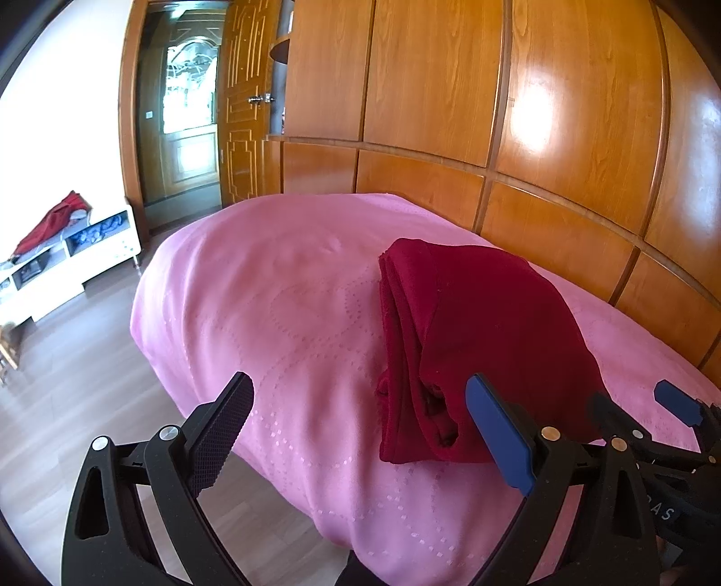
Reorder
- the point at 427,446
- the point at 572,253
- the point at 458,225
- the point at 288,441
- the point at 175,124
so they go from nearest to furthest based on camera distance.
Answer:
1. the point at 427,446
2. the point at 288,441
3. the point at 572,253
4. the point at 458,225
5. the point at 175,124

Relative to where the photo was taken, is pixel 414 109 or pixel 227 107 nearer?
pixel 414 109

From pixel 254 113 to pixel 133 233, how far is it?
46.97 inches

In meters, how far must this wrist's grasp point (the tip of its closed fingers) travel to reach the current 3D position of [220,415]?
0.07

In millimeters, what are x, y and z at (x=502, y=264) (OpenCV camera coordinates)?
(149, -38, 270)

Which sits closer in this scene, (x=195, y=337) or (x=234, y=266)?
(x=195, y=337)

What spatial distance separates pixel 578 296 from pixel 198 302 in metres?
0.63

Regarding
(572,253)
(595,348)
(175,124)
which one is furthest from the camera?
(175,124)

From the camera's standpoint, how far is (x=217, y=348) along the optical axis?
27.5 cm

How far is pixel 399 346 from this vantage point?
21.8 centimetres

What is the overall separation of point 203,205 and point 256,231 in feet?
10.12

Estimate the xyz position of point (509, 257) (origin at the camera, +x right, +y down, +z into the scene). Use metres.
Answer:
(0.172, -0.050, 0.293)

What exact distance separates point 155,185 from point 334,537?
142.62 inches

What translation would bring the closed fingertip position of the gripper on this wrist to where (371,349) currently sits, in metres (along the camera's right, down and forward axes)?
(0.008, 0.012, 0.131)

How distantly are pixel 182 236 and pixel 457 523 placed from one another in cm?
57.8

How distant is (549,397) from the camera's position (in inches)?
5.92

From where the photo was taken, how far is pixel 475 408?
0.314 feet

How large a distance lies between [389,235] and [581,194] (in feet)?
1.39

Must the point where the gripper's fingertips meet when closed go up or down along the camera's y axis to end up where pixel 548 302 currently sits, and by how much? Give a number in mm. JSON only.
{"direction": "up", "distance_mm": 32}

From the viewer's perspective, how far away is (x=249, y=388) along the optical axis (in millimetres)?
98

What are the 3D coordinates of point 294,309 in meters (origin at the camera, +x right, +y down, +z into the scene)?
(-0.078, 0.010, 0.308)

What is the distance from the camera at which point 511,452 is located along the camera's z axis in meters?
0.07

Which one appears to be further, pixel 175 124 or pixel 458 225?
pixel 175 124

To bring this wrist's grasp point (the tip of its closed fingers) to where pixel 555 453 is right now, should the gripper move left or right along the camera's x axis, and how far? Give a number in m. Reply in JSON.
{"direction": "right", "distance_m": 0.053}

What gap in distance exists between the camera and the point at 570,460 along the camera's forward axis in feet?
0.16

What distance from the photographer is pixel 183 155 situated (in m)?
2.46

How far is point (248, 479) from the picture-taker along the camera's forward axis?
656 mm
